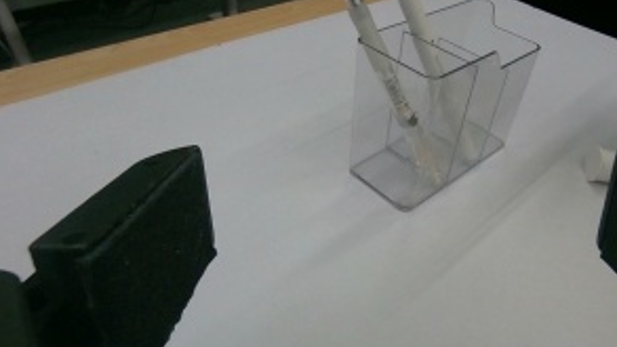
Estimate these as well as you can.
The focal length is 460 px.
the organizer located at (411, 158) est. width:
149 millimeters.
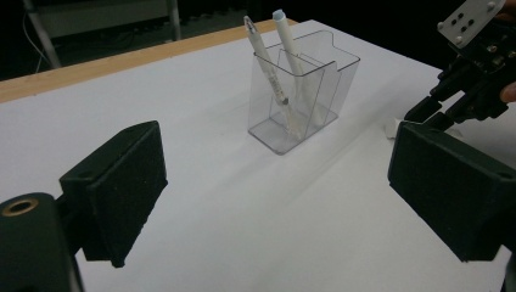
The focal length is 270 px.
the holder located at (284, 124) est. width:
148 millimeters.
